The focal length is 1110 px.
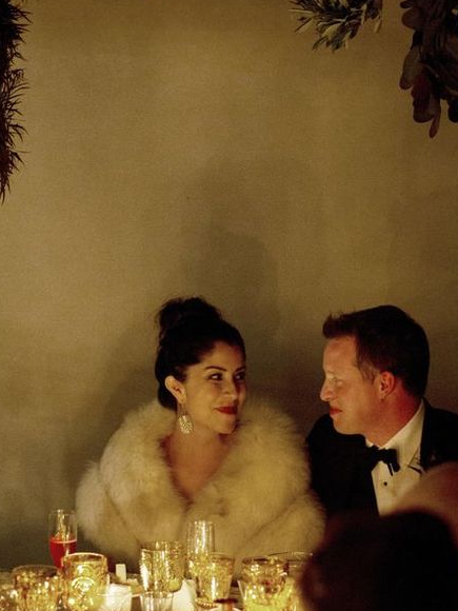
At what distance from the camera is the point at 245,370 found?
365 centimetres

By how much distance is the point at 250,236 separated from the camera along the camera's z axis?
385cm

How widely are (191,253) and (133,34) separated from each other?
0.78 metres

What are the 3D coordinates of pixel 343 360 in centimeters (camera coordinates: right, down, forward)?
(33, 16, 324)

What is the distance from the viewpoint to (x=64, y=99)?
381 centimetres

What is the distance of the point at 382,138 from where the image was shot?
381 centimetres

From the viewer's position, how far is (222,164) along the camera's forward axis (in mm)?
3822

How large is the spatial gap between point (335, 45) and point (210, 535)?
1.29 m

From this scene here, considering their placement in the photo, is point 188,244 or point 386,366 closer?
point 386,366

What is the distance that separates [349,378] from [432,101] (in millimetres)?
874

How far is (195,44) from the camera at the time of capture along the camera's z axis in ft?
12.5

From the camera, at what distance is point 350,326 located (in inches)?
128

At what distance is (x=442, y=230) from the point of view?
3.83 meters

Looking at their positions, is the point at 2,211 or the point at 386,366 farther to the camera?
the point at 2,211

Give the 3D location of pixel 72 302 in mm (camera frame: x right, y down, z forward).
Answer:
(-545, -10, 3867)

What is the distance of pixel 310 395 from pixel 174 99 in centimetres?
113

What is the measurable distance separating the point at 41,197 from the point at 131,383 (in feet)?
2.35

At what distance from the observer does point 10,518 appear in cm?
391

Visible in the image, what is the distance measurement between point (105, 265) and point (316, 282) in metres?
0.73

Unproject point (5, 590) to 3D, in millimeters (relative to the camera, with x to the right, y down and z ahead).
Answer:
(-460, 586, 2322)

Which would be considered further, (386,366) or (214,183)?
(214,183)
